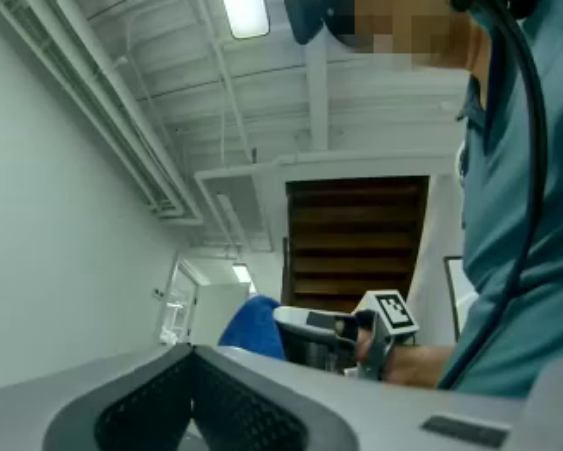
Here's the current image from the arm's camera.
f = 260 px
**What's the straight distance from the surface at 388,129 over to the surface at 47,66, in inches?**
97.8 inches

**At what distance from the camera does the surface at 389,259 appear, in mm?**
2345 millimeters

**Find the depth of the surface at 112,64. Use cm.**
112.8 centimeters

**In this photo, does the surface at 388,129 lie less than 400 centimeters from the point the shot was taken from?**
yes

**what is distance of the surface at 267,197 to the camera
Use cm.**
242.1 centimeters

